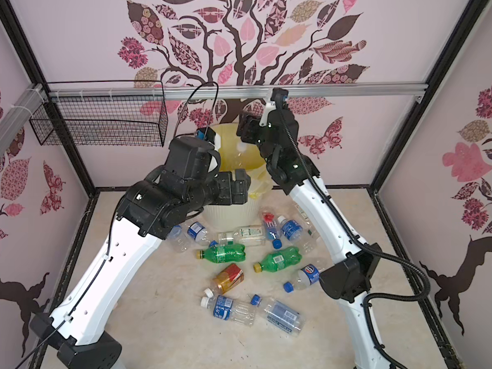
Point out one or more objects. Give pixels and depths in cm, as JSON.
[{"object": "black wire basket", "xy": [101, 114], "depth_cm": 96.2}]
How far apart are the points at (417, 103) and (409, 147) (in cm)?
16.6
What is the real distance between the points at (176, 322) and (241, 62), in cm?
80.0
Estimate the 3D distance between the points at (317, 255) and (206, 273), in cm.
38.8
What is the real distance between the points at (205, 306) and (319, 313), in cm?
34.6
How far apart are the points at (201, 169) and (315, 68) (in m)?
0.665
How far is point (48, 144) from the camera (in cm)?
88.1
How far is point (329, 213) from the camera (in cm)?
60.1
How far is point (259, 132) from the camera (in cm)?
72.0
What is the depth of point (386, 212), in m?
1.218
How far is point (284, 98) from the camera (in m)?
0.678
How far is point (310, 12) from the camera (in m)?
0.796
